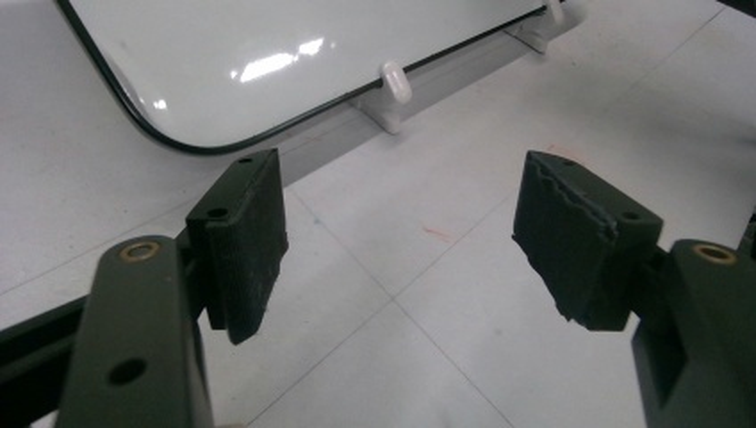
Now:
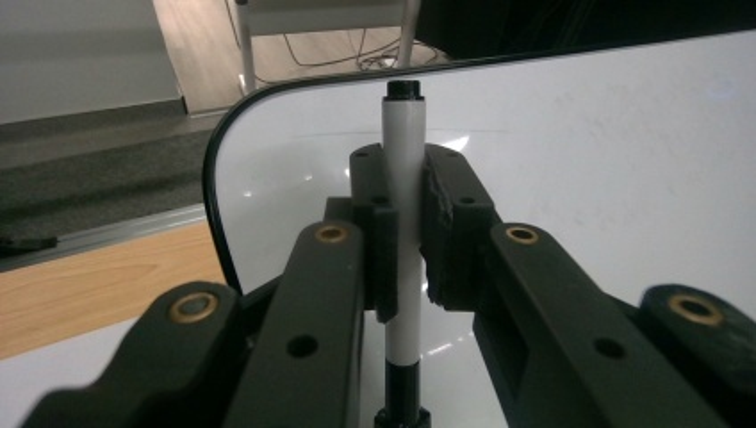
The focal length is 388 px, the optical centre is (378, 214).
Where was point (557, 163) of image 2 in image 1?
out of view
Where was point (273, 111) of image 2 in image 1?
out of view
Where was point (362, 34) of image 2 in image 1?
out of view
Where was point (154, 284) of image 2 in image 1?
out of view
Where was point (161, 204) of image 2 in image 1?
out of view
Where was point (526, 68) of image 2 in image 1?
out of view
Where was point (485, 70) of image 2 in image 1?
out of view
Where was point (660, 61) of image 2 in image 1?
out of view
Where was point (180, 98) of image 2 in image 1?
out of view
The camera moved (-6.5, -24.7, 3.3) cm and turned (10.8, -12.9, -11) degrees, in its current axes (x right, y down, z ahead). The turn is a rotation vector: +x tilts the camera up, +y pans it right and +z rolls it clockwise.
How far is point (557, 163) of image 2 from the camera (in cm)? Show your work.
Match in image 1: out of view, so can't triangulate
Estimated depth ≈ 16.7 cm
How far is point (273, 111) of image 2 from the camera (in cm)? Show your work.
Match in image 1: out of view, so can't triangulate
Estimated depth ≈ 12.3 cm
